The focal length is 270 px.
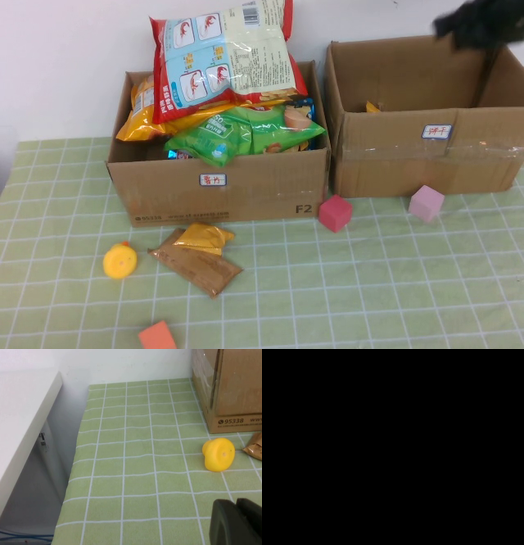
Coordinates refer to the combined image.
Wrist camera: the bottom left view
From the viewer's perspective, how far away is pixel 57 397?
2.394 ft

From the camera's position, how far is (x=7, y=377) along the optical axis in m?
0.661

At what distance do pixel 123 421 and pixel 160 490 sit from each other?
0.679 feet

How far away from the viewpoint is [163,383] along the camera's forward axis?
0.687 meters

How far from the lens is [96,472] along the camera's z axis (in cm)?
44.7

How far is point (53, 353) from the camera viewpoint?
658 millimetres

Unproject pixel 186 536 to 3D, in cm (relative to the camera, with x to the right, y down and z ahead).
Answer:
(7.1, 11.4, 34.3)

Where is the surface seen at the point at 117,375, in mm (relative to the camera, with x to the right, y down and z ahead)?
(-34, -183, 691)

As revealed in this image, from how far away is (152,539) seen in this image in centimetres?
34.3

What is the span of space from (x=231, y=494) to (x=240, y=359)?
205mm

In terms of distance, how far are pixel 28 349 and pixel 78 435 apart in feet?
0.906

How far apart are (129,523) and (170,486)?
0.090 metres

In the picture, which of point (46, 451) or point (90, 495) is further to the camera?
point (46, 451)

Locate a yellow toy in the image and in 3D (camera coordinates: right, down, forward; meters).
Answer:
[218,454], at (0.134, 0.012, 0.416)

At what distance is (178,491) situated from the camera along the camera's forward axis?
0.402m

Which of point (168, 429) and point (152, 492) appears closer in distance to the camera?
point (152, 492)

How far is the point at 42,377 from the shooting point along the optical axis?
651 mm

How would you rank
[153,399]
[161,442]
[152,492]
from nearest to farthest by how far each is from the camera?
1. [152,492]
2. [161,442]
3. [153,399]
